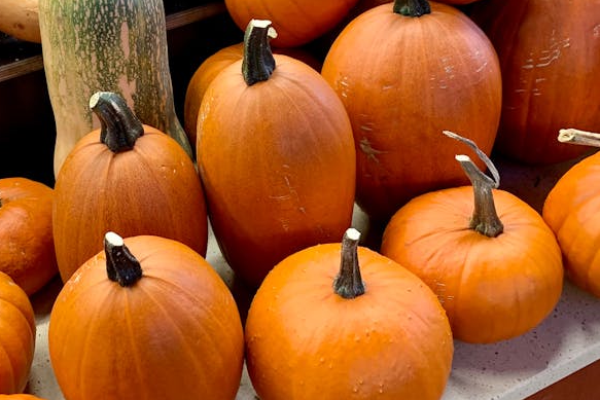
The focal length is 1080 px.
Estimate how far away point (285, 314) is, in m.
0.93
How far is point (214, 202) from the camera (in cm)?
103.1
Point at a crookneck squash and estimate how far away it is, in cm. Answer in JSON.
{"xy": [103, 38], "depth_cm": 108.6}
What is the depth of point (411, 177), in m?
1.09
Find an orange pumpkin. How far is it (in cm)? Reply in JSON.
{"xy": [273, 157], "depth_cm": 97.0}
